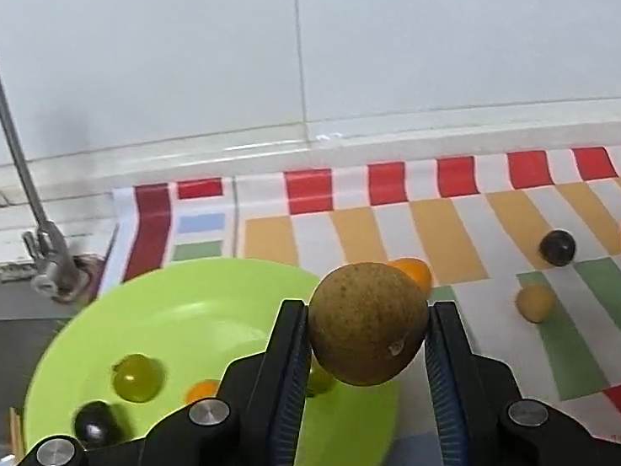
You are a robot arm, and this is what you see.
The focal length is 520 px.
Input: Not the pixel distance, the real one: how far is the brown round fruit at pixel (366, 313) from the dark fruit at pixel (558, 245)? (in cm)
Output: roughly 30.1 centimetres
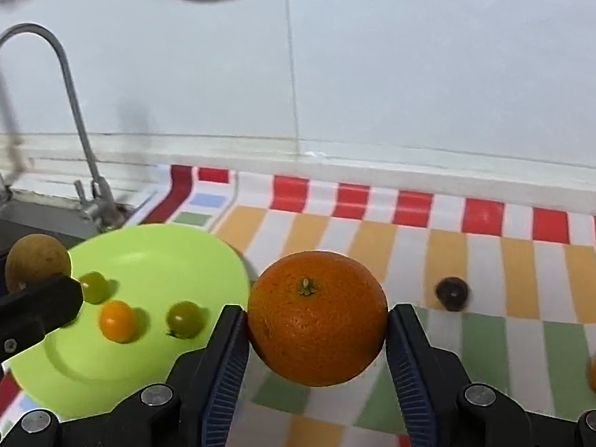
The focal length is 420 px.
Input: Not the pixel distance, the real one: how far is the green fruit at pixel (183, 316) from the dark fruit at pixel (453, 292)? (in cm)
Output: roughly 20.5 centimetres
